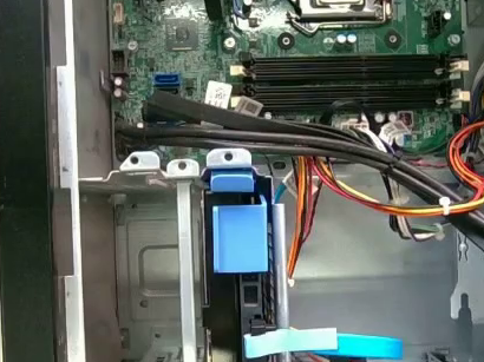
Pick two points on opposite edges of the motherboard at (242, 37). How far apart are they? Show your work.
True span: about 24.6 cm
Edges: (111, 37), (463, 37)
Span in the image = 463 - 111 = 352 px
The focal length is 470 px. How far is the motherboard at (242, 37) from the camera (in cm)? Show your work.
Depth = focal length * true span / span in the image = 470 * 24.6 / 352 = 32.8 cm
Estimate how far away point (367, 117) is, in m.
0.32
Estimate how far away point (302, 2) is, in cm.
32.0
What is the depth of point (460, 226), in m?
0.25
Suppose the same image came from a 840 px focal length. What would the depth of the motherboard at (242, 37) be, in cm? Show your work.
Depth = focal length * true span / span in the image = 840 * 24.6 / 352 = 58.7 cm
